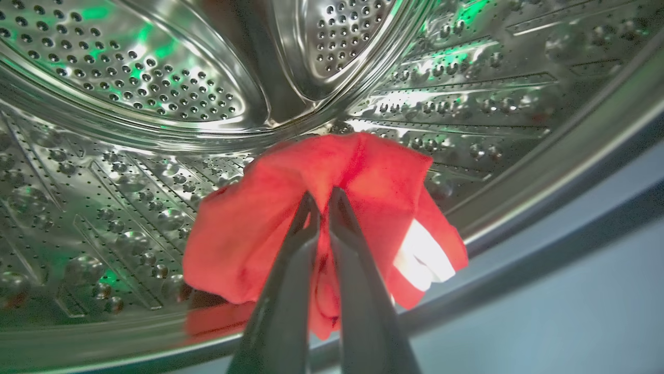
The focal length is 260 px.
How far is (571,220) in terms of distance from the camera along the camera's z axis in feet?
0.401

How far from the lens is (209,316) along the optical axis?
0.153 metres

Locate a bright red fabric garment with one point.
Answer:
[248, 234]

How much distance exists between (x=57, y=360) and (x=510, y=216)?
233 millimetres

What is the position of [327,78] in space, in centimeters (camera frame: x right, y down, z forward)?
(-0.5, -14.8, 37.3)

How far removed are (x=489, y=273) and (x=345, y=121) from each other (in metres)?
0.288

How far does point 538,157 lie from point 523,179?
1.6 centimetres

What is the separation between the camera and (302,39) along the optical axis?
1.069 feet

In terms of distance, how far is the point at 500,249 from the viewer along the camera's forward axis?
141 mm

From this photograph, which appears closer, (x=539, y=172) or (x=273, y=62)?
(x=539, y=172)

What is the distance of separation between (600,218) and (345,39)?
1.058ft

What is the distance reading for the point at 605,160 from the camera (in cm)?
11.6

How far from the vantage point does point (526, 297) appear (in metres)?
0.127

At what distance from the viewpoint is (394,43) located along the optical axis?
0.348m

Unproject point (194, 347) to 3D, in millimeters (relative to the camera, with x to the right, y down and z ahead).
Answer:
(-75, 92, 138)

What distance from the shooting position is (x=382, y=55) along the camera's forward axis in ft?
1.178

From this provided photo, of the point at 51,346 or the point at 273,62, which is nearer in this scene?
the point at 51,346
